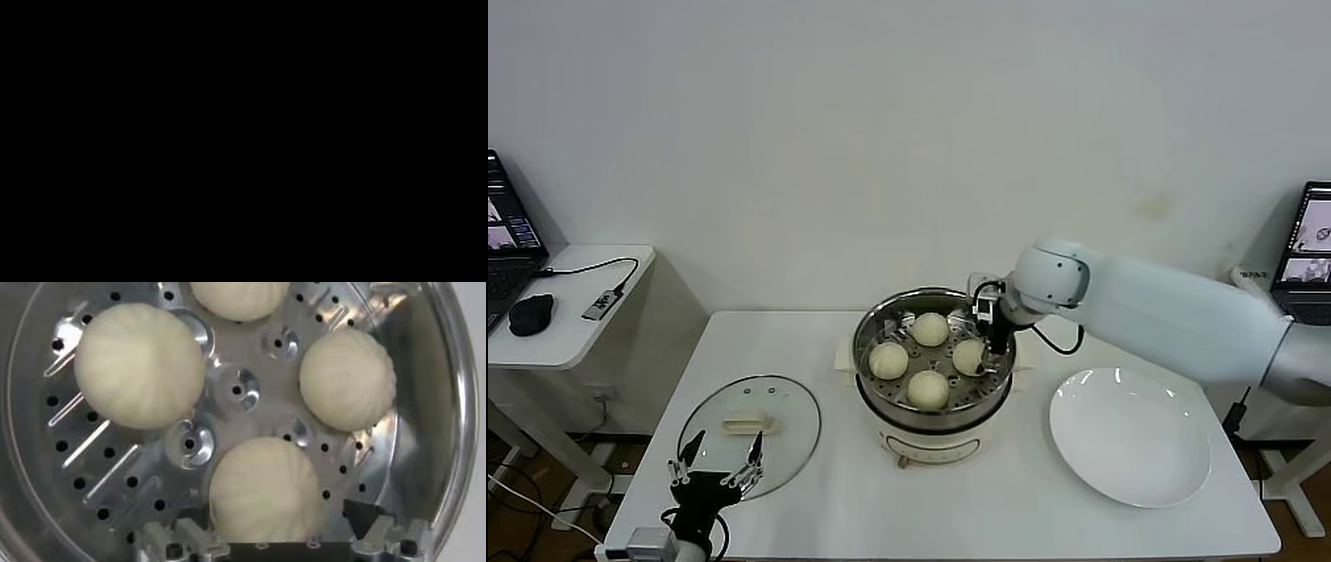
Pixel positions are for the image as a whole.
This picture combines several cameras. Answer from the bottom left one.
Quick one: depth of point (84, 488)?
21.9 cm
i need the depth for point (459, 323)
24.2 cm
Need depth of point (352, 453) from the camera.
27.5 cm
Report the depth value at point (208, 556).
14.6 cm
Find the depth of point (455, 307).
24.4 cm
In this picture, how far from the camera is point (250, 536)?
23.3 cm
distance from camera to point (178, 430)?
24.3 cm
